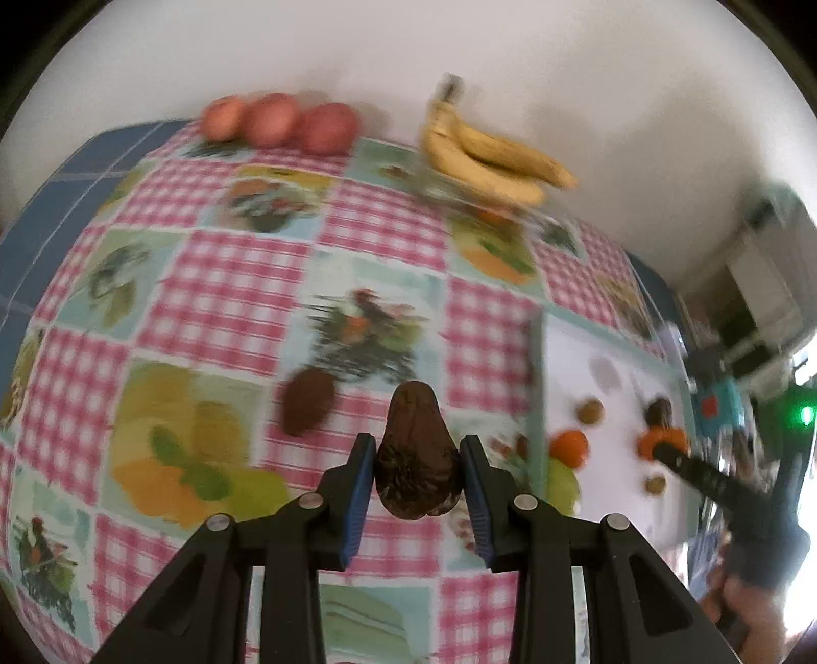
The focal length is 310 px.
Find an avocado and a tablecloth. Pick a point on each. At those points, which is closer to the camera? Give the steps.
Avocado: at (416, 460), depth ≈ 10.3 cm
Tablecloth: at (214, 286), depth ≈ 20.5 cm
Comparison: 10.3 < 20.5
Closer to the camera: avocado
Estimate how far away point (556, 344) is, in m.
0.285
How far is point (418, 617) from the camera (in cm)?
15.3
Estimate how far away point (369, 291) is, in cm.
24.6
